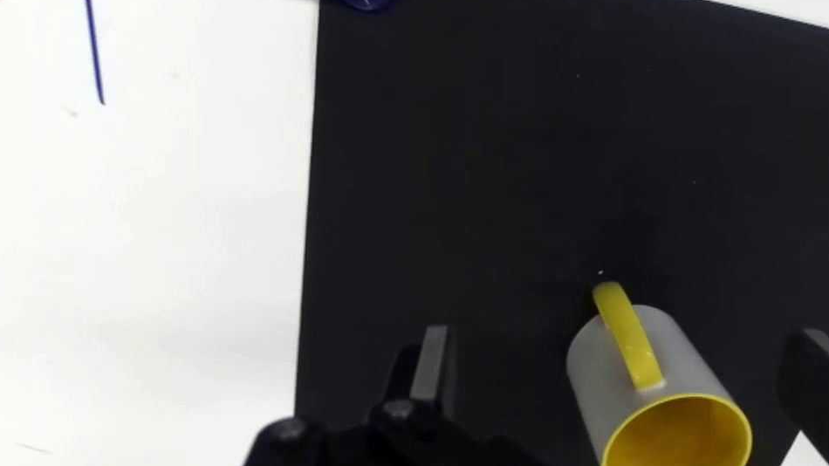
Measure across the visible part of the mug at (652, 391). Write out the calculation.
True span ≈ 7.7 cm
Endpoints: (590, 438), (700, 357)
Span in pixels = √((700 - 590)² + (438 - 357)²) = 137 px
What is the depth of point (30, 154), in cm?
31.3
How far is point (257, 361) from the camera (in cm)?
38.2
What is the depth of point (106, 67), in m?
0.298
